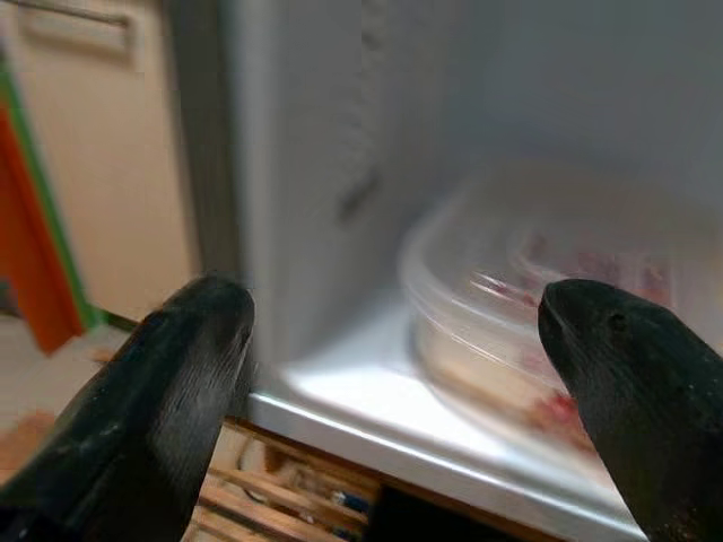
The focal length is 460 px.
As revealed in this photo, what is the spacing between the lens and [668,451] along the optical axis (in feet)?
0.210

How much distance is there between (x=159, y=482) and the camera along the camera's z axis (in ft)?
0.205

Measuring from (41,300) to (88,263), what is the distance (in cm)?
15.9

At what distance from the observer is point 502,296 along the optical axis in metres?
0.203

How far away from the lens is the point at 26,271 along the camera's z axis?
2.995 ft

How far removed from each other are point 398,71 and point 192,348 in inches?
9.27

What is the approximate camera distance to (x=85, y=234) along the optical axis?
2.849ft

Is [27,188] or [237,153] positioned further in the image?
[27,188]

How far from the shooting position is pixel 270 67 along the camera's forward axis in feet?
0.493

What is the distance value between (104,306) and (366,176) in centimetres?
92.2

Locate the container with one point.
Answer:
(491, 346)

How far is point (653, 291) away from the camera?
21.8 cm

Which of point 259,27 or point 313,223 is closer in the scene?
point 259,27

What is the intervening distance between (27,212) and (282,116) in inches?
37.00

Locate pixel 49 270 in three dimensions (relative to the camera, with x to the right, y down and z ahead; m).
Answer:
(-0.657, 0.013, 0.948)

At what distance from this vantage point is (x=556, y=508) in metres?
0.167

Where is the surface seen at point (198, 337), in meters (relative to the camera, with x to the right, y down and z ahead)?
(-0.027, 0.012, 0.073)
